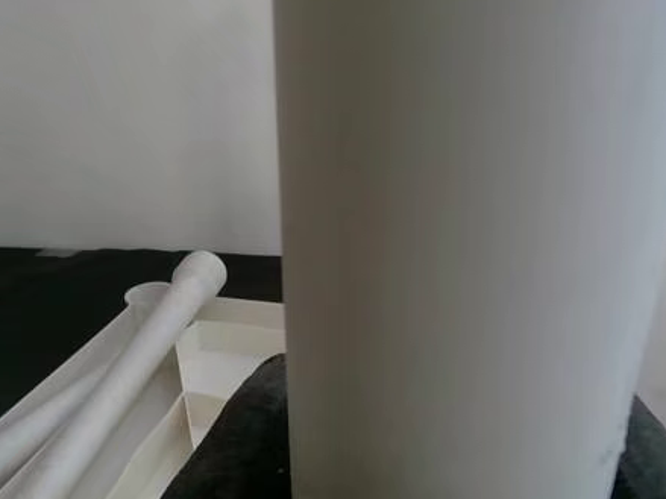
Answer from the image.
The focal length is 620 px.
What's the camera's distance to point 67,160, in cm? 81.1 cm
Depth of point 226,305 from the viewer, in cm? 58.6 cm
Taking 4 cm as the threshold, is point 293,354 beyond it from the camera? yes
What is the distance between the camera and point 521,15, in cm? 4.5 cm
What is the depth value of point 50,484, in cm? 38.6 cm
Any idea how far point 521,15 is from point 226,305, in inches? 21.9 in
